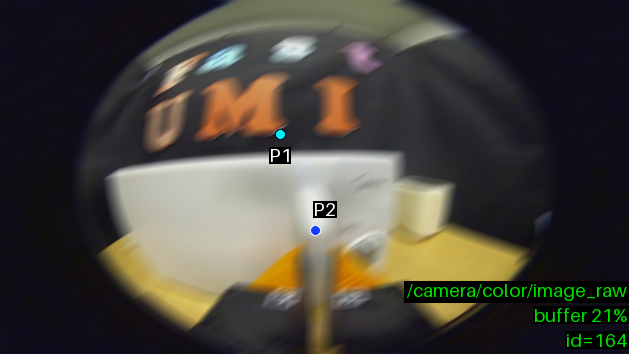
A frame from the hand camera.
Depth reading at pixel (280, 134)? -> 62.8 centimeters
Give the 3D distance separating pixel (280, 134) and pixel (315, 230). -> 59.7 centimeters
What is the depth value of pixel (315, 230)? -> 10.7 centimeters
